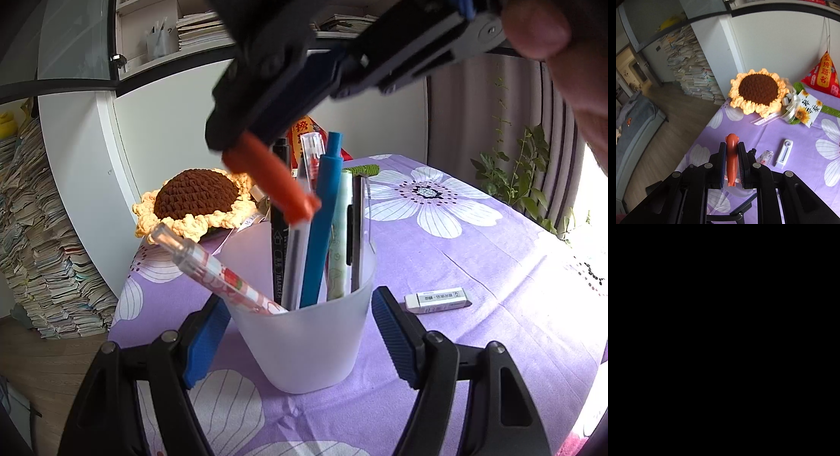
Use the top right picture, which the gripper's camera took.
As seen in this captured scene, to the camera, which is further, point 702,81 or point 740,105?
point 702,81

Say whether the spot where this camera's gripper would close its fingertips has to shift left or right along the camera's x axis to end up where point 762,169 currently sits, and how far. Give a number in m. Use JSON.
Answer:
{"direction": "right", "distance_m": 0.020}

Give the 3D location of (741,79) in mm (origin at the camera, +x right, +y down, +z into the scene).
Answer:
(47, -121, 384)

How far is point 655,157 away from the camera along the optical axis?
99.0 cm

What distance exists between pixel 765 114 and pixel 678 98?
1.719 metres

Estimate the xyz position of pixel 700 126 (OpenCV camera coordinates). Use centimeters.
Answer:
(-29.6, 14.9, 111.1)

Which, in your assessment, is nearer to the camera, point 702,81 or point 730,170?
point 730,170

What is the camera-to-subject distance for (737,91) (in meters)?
0.349

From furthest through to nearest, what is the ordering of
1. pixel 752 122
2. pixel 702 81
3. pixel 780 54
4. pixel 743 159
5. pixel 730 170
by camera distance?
pixel 702 81 > pixel 780 54 > pixel 752 122 > pixel 730 170 > pixel 743 159

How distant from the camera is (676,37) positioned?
2.535ft

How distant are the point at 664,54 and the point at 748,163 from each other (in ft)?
7.553

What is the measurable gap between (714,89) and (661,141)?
0.942m

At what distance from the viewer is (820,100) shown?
26.5 centimetres

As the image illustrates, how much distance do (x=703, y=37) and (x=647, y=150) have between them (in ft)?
4.969

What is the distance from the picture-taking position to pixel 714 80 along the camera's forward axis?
100.0 centimetres

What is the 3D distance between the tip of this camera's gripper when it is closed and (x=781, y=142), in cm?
17.9

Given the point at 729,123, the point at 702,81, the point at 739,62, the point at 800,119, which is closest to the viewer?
the point at 800,119

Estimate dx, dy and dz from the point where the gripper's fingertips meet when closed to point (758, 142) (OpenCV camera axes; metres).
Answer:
(0.075, 0.038, 0.138)

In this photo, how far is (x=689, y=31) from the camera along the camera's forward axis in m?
0.629

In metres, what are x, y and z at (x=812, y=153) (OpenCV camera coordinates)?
(0.211, 0.102, 0.189)

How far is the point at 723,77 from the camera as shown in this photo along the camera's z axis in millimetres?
766

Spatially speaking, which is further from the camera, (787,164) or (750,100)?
(750,100)

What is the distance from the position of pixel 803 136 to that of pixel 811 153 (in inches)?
2.13

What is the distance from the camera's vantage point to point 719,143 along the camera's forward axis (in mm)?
302

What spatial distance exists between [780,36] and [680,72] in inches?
48.76

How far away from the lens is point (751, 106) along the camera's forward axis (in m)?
0.296

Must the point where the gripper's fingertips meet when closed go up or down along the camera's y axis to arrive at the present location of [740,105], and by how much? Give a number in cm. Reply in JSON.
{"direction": "up", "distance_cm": 6.2}
